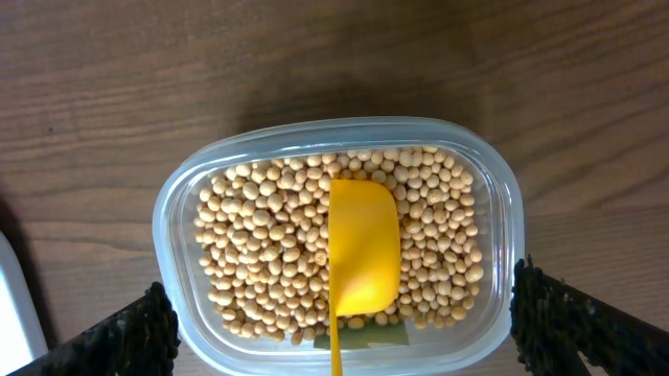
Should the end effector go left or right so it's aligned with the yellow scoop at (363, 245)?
right
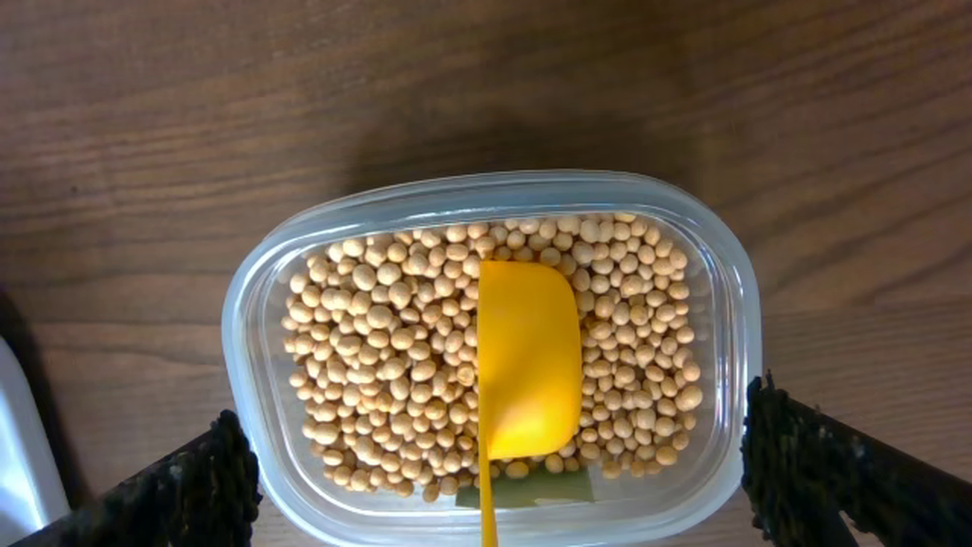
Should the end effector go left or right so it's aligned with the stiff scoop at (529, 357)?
right
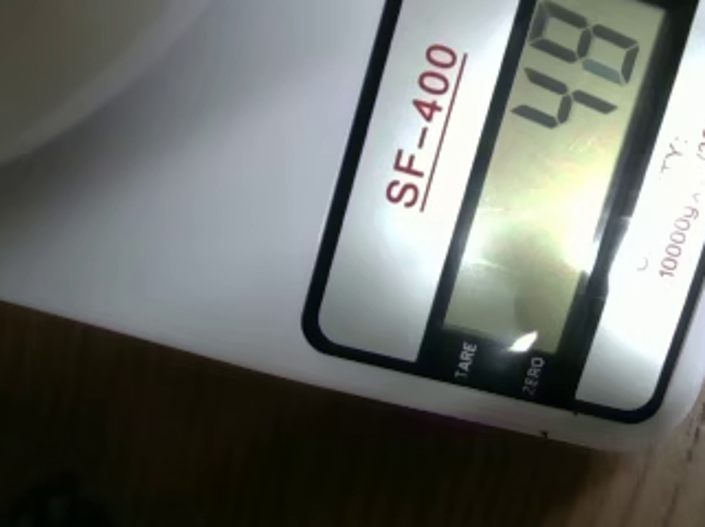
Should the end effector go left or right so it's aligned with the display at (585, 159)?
right
